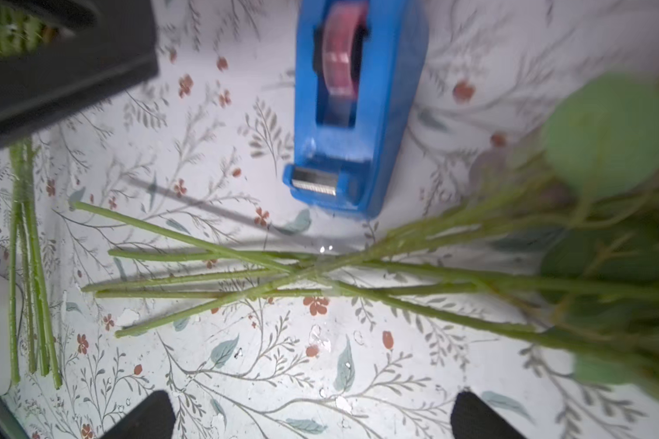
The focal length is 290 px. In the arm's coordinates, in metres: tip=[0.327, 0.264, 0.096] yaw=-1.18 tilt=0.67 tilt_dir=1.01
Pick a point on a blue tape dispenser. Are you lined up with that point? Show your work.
Blue tape dispenser: at (362, 27)
Going straight down, the gripper lands at: (377, 344)
Gap right in the picture ≈ 0.006 m, after correcting for the viewing angle (in raw pixels, the point is left of the landing spot)
Gap up in the picture ≈ 0.146 m
Picture right, in the arm's axes = (cos(yaw), sin(yaw)) = (cos(-1.18), sin(-1.18)) = (0.381, -0.925)
Picture up, in the arm's axes = (-sin(yaw), cos(yaw)) = (0.925, 0.381)
Move = gap right × picture right + gap up × picture up = 0.006 × (0.381, -0.925) + 0.146 × (0.925, 0.381) = (0.137, 0.050) m
Goal = tip + move = (0.327, 0.264) + (0.137, 0.050) = (0.464, 0.314) m
Length of the move = √(0.137² + 0.050²) = 0.146 m
Lined up (within 0.02 m)? 0.146 ≥ 0.02, so no
